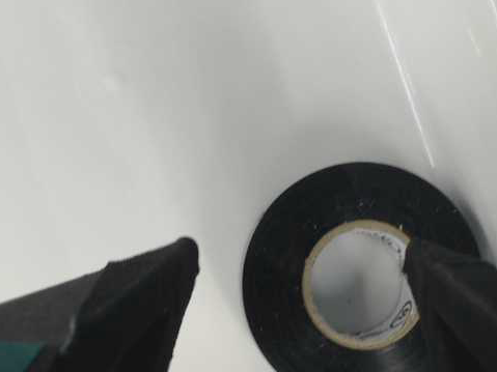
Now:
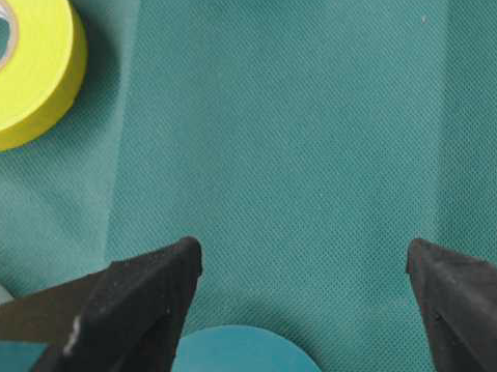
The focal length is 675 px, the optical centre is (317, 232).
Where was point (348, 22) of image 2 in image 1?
out of view
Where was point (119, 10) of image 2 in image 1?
out of view
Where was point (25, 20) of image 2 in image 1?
out of view
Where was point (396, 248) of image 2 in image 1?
out of view
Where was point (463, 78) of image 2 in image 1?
out of view
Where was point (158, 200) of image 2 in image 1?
out of view
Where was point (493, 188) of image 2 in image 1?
out of view
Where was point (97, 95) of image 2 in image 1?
out of view
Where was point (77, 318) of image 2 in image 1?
on the gripper
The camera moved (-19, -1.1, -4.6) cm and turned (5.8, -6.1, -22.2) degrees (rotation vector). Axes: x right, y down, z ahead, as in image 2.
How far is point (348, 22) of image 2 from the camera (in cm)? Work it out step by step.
Match in image 1: out of view, so can't triangulate
Depth ≈ 25.8 cm
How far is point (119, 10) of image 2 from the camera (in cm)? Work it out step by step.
Match in image 1: out of view, so can't triangulate
Depth ≈ 25.3 cm
